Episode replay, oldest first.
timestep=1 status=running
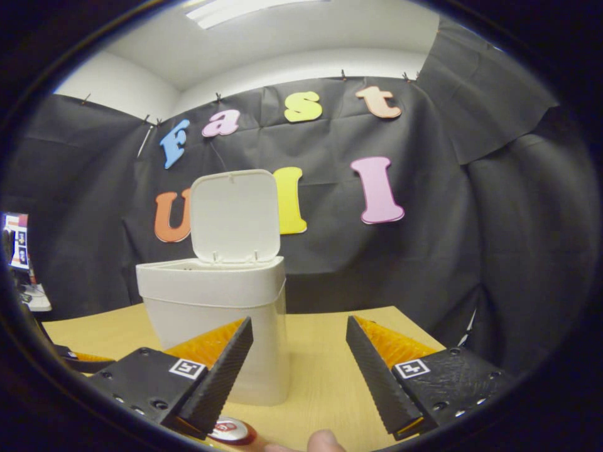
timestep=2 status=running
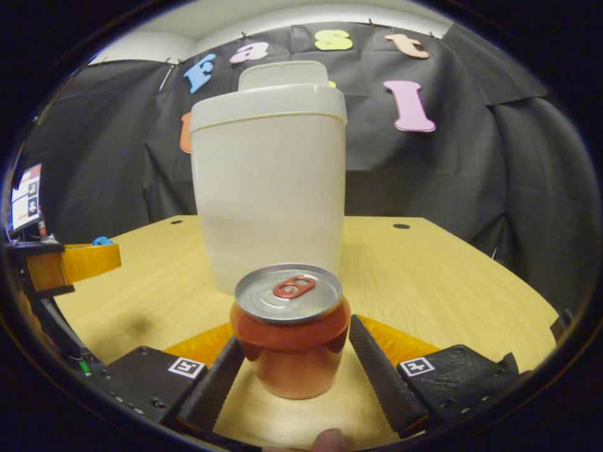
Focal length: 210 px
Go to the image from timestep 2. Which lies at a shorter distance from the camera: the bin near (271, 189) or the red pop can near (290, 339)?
The red pop can

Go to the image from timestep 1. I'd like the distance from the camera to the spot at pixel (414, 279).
About 65.6 cm

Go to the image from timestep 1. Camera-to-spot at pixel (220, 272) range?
About 19.3 cm

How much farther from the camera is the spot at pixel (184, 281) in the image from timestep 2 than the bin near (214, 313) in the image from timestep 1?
9.6 cm

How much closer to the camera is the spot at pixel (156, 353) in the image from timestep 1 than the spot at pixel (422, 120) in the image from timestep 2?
49.7 cm

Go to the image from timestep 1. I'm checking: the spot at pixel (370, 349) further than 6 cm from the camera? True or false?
True

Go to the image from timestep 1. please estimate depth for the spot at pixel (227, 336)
About 11.0 cm

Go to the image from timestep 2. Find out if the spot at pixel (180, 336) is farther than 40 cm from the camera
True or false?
False

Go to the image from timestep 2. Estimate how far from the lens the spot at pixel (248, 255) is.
About 24.4 cm

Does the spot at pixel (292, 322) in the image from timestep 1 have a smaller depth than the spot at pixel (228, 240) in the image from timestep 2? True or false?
False

